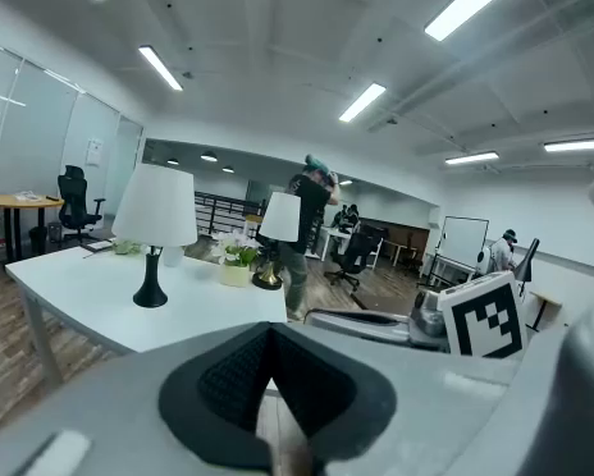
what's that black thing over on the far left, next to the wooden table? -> it's a black office chair.
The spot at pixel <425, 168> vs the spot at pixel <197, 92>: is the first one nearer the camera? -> no
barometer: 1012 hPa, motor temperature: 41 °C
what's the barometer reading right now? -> 1012 hPa
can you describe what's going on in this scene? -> it's a big open room with a white table in front holding two lamps with white shades and a small pot of flowers. a person in a dark top stands behind the table, and a few others are further back. part of the gripper and a black and white square marker show up close to the camera.
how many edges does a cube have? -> a cube has 12 edges.
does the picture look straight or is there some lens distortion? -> there's a strong wide-angle distortion, so the edges of the room look curved and stretched.
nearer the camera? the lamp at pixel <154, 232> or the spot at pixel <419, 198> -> the lamp at pixel <154, 232>
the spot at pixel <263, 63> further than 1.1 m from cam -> yes
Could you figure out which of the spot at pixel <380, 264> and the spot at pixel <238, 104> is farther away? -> the spot at pixel <380, 264>
